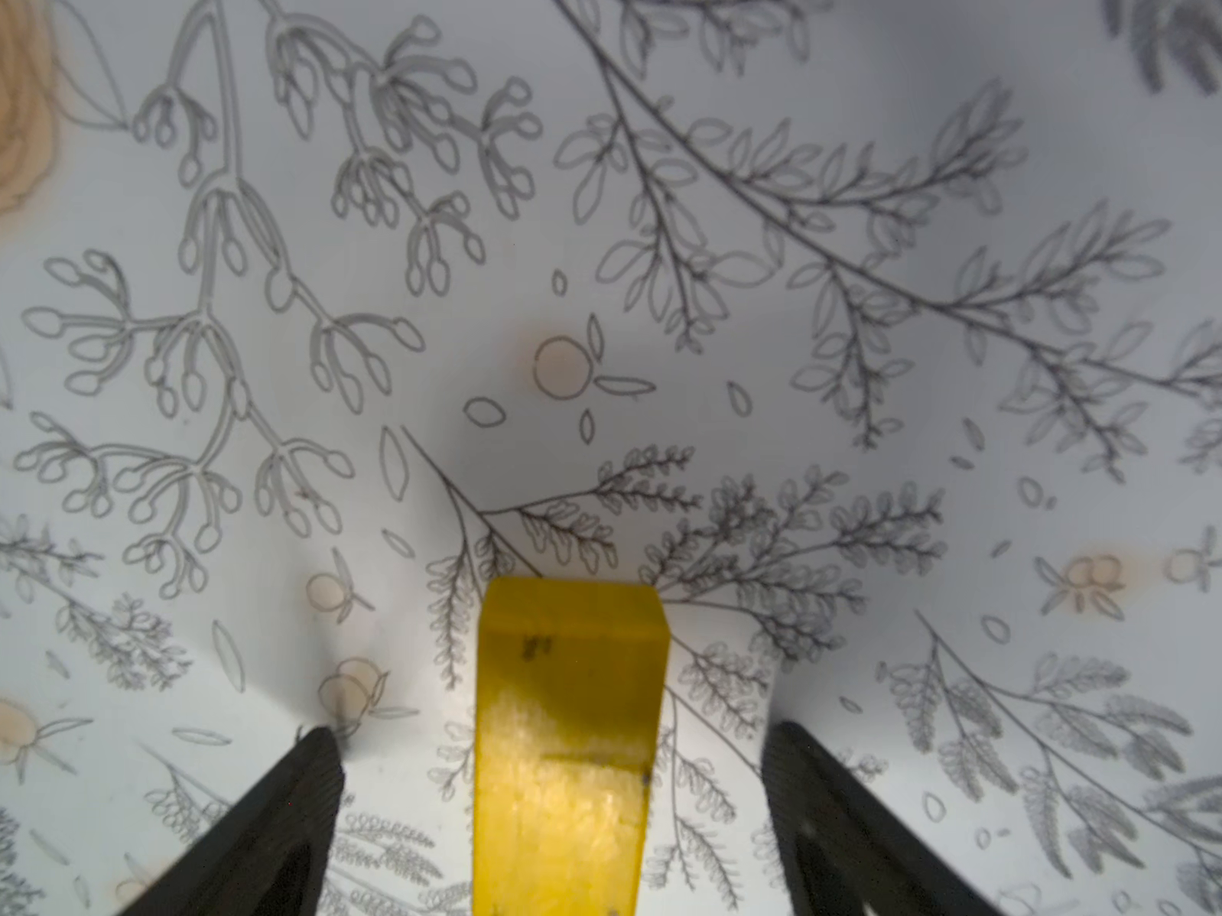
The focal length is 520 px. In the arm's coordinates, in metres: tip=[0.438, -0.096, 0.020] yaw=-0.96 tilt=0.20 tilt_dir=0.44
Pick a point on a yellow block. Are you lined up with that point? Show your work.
Yellow block: pixel (573, 641)
Spot straight below the gripper: (548, 748)
Gap right in the picture ≈ 0.003 m
Gap up in the picture ≈ 0.029 m
Picture right, in the arm's axes = (cos(yaw), sin(yaw)) = (cos(-0.96), sin(-0.96)) = (0.574, -0.819)
Picture up, in the arm's axes = (-sin(yaw), cos(yaw)) = (0.819, 0.574)
Move = gap right × picture right + gap up × picture up = 0.003 × (0.574, -0.819) + 0.029 × (0.819, 0.574) = (0.025, 0.014) m
New position = tip + move = (0.438, -0.096) + (0.025, 0.014) = (0.463, -0.082) m
Length of the move = √(0.025² + 0.014²) = 0.029 m
Lined up (within 0.02 m)? 0.029 ≥ 0.02, so no
